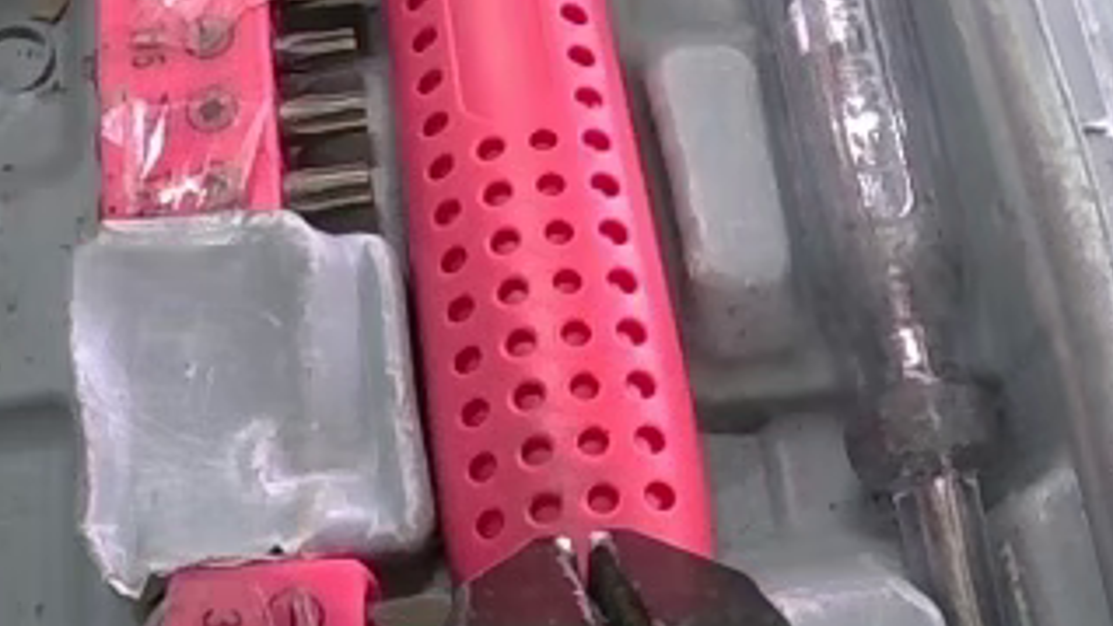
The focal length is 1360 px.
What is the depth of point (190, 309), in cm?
10.7
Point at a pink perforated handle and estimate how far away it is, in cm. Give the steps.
Position in the image: (537, 243)
Opposite edges: (405, 170), (633, 135)
Size in pixels = √((633 - 405)² + (170 - 135)²) = 231 px
Real size ≈ 1.9 cm
Distance = focal length · real size / size in pixels = 1360 · 1.9 / 231 = 11.2 cm
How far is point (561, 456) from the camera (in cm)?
10.5
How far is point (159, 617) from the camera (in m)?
0.101
